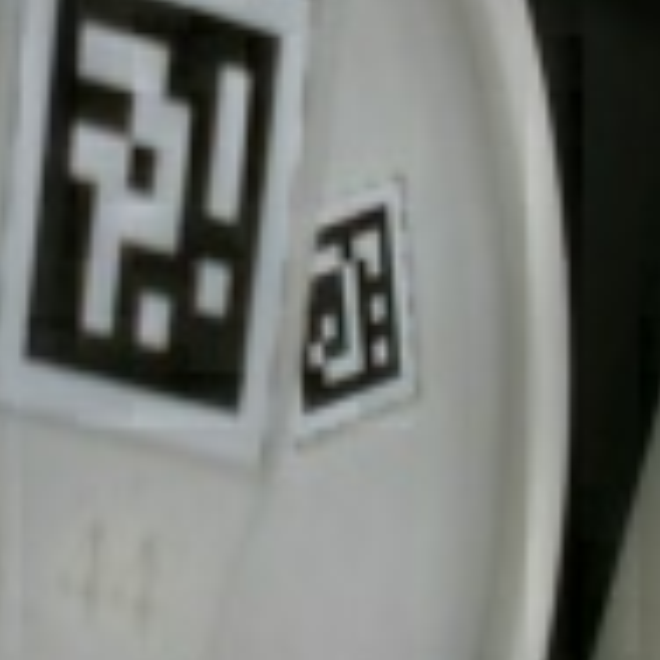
As for the point at column 473, row 108 and the point at column 24, row 179, the farther away is the point at column 473, row 108.
Looking through the camera, the point at column 656, row 157 is about 23 centimeters away.
The distance from the camera to the point at column 326, row 66 is 10 centimeters.
